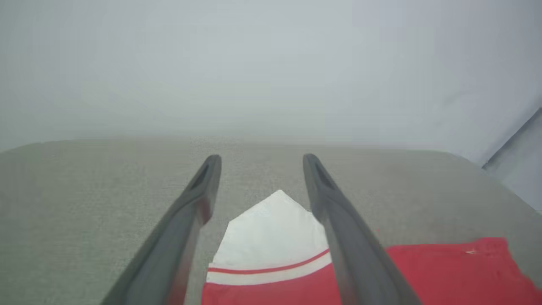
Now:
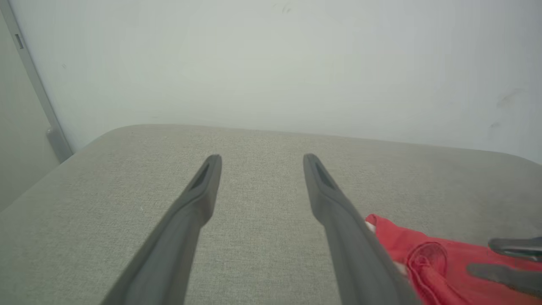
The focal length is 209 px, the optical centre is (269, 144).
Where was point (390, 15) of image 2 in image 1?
[352, 13]
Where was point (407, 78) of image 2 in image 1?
[366, 81]
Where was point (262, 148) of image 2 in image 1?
hidden
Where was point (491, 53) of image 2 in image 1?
[445, 58]
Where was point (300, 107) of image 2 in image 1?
[254, 111]
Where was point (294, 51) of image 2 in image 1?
[245, 47]
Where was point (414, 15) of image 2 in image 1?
[376, 14]
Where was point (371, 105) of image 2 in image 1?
[329, 109]
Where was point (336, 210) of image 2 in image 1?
on the gripper
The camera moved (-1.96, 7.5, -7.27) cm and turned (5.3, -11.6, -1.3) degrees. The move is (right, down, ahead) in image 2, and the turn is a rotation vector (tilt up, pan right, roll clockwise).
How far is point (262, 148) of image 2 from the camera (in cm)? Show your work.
Same point in image 1: hidden, so can't triangulate
Depth ~ 41.5 cm
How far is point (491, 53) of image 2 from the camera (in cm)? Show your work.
Same point in image 1: (445, 58)
Lens distortion: too large to triangulate
Depth ~ 54.7 cm
